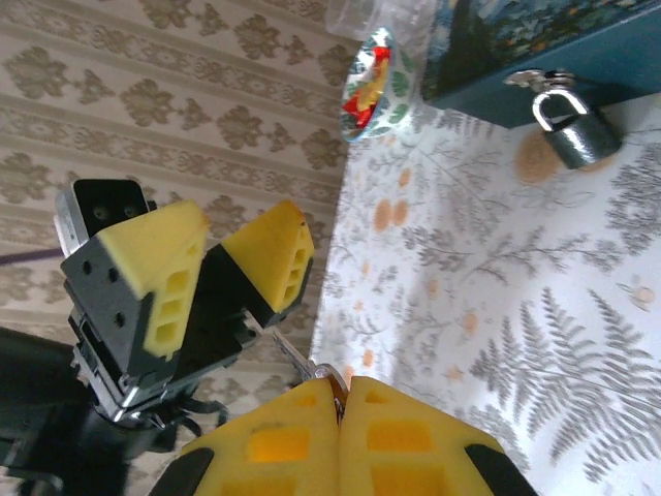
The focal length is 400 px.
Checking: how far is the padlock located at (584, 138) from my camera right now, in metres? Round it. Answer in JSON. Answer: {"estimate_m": 0.22}
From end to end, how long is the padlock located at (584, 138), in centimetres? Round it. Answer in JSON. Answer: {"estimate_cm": 5}
